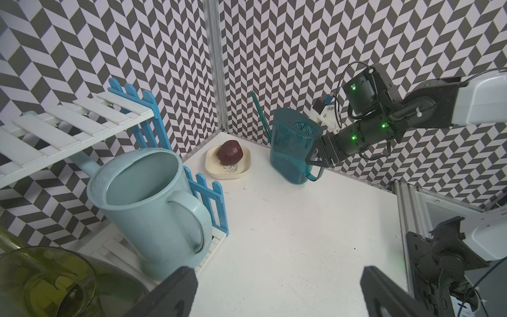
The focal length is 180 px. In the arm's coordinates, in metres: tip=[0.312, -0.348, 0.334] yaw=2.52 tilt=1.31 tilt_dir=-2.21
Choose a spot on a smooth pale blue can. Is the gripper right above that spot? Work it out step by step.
Smooth pale blue can: at (142, 202)
Spot straight below the gripper: below the picture
Error right in the picture ≈ -0.133 m
Error up in the picture ≈ 0.090 m
Picture right, in the arm's axes = (cos(yaw), sin(yaw)) = (cos(2.52), sin(2.52)) = (-0.813, 0.582)
Picture up, in the arm's axes = (-sin(yaw), cos(yaw)) = (-0.582, -0.813)
Move = error right × picture right + error up × picture up = -0.133 × (-0.813, 0.582) + 0.090 × (-0.582, -0.813) = (0.056, -0.151) m
Target = tip + move = (0.312, -0.348) + (0.056, -0.151) = (0.368, -0.499) m
Length of the move = √(0.056² + (-0.151)²) = 0.161 m
Lined up (within 0.02 m)? 0.161 ≥ 0.02, so no
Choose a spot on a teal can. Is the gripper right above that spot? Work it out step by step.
Teal can: at (290, 148)
Spot straight below the gripper: below the picture
Error right in the picture ≈ 0.103 m
Error up in the picture ≈ 0.366 m
Picture right, in the arm's axes = (cos(yaw), sin(yaw)) = (cos(2.52), sin(2.52)) = (-0.813, 0.582)
Picture up, in the arm's axes = (-sin(yaw), cos(yaw)) = (-0.582, -0.813)
Move = error right × picture right + error up × picture up = 0.103 × (-0.813, 0.582) + 0.366 × (-0.582, -0.813) = (-0.297, -0.238) m
Target = tip + move = (0.312, -0.348) + (-0.297, -0.238) = (0.015, -0.586) m
Length of the move = √((-0.297)² + (-0.238)²) = 0.381 m
Lined up (within 0.02 m)? 0.381 ≥ 0.02, so no
